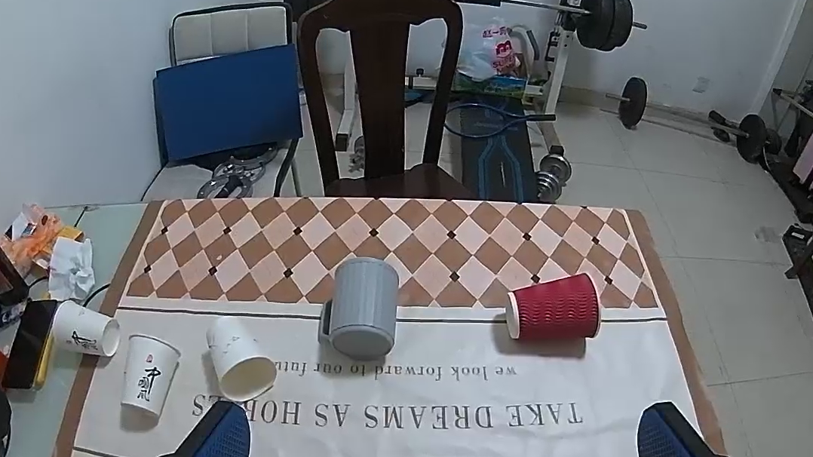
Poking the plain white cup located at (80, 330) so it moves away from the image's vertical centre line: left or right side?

right

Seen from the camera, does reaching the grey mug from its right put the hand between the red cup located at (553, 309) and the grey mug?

yes

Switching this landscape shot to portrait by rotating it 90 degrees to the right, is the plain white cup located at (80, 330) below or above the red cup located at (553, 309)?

above

